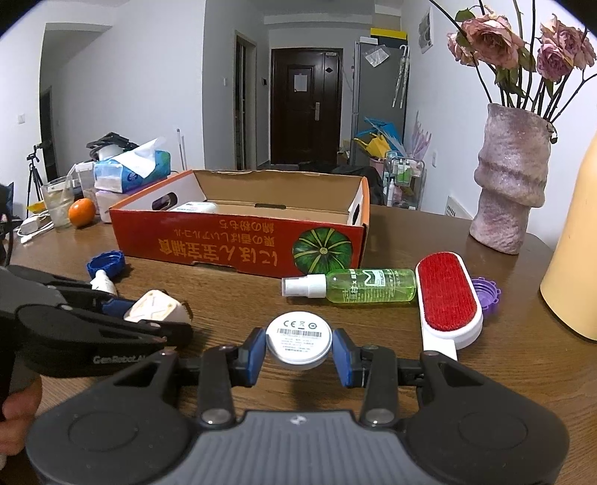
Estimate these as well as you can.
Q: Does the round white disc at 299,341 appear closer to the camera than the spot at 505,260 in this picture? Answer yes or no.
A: Yes.
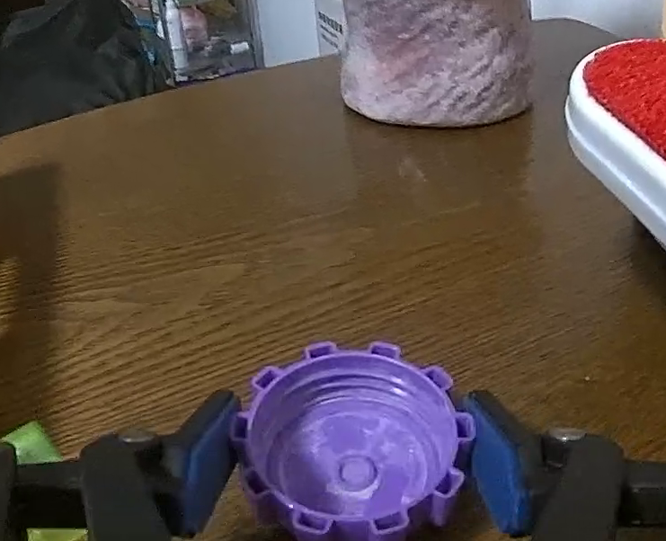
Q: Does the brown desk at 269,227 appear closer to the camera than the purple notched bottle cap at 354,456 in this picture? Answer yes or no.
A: No.
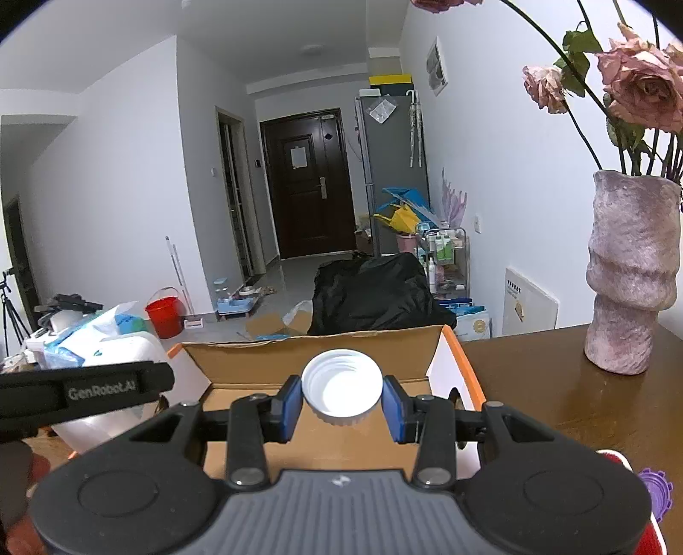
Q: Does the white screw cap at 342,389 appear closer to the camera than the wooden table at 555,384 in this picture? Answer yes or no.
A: Yes.
